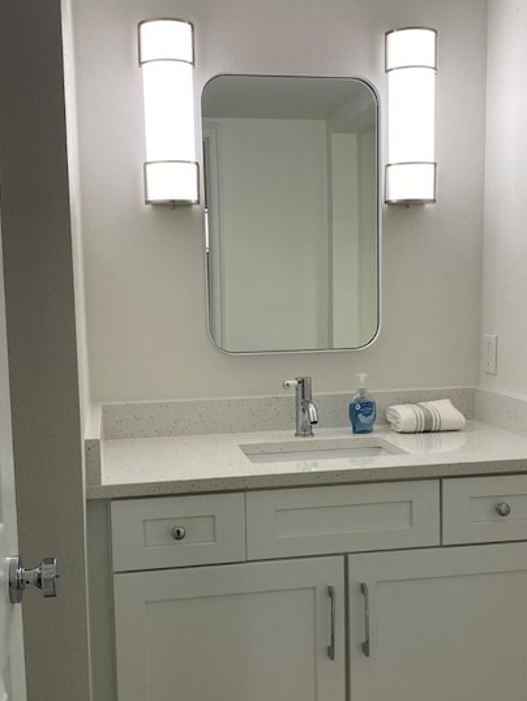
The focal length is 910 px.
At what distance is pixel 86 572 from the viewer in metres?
1.75

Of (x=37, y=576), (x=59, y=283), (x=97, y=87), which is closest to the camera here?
(x=37, y=576)

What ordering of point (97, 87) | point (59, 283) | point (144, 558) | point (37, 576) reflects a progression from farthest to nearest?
point (97, 87)
point (144, 558)
point (59, 283)
point (37, 576)

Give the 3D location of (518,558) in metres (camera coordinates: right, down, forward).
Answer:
(0.60, 0.49, 2.11)

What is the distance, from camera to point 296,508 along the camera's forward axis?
2.02 m

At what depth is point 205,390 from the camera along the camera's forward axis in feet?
8.37

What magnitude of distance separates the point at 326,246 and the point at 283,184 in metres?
0.21

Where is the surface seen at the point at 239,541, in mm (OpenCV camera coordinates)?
(-54, 424, 1997)

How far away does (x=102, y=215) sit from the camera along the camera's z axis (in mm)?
2458

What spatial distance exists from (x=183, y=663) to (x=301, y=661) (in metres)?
0.27

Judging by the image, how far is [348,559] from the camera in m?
2.05

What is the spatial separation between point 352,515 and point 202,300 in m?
0.79

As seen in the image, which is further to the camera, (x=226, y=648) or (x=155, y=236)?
(x=155, y=236)

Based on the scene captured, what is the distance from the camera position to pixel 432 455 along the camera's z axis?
2.15 meters

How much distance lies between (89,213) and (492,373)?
3.95 ft

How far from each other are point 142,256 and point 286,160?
470 millimetres

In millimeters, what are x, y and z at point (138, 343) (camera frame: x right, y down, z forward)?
(-341, -18, 2504)

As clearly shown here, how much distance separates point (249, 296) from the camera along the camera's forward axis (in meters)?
2.54

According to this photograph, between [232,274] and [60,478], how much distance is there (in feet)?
3.40

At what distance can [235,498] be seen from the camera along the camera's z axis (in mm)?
1989

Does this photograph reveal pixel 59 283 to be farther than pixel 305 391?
No

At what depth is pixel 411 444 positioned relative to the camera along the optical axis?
2314mm

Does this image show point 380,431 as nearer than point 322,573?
No
